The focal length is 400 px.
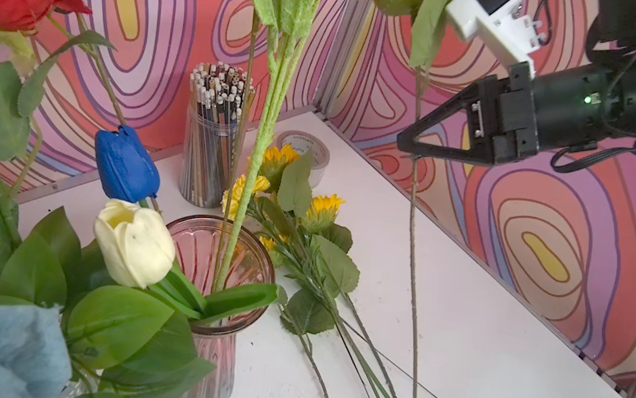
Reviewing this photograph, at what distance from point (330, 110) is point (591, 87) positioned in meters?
0.652

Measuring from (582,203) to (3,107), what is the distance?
0.741 metres

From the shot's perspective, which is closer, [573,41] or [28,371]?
[28,371]

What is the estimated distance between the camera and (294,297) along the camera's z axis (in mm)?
541

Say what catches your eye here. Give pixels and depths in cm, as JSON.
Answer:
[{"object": "blue tulip", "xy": [127, 166], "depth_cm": 21.3}, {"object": "white tulip", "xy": [132, 249], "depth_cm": 16.8}]

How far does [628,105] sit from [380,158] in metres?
0.577

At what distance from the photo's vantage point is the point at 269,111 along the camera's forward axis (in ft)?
0.928

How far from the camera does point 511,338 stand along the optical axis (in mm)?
643

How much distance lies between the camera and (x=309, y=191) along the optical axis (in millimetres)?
594

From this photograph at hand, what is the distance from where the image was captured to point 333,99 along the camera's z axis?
941mm

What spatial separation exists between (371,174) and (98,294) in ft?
2.201

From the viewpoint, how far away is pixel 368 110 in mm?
884

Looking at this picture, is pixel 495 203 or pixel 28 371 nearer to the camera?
pixel 28 371

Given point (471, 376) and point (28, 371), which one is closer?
point (28, 371)

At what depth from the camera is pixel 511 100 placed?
33.7 cm

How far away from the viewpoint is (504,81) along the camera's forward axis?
0.346 m

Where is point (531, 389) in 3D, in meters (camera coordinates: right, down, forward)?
(0.289, 0.248, 0.591)

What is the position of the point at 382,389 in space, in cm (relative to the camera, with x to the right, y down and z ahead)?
(7.7, 22.2, 50.3)
